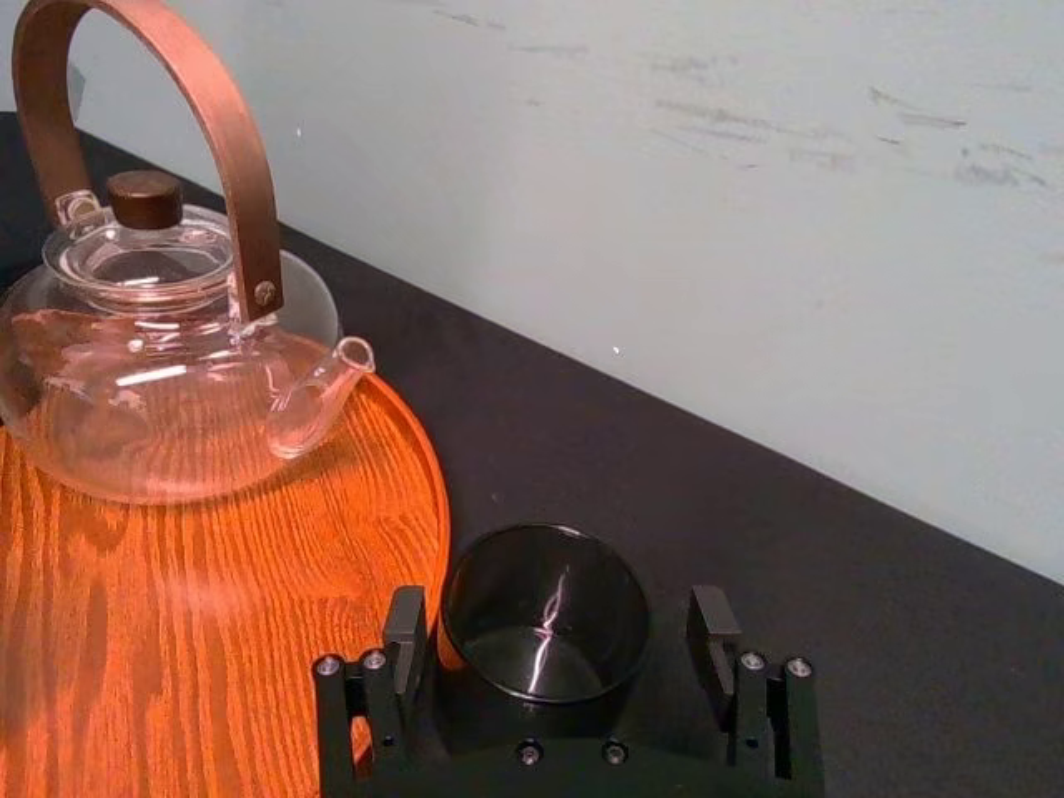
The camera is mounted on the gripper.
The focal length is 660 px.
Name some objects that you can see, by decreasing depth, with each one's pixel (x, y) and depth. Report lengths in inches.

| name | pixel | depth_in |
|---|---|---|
| black glass cup | [544, 630] | 10.0 |
| clear glass teapot | [158, 349] | 9.9 |
| orange wooden tray | [145, 650] | 9.0 |

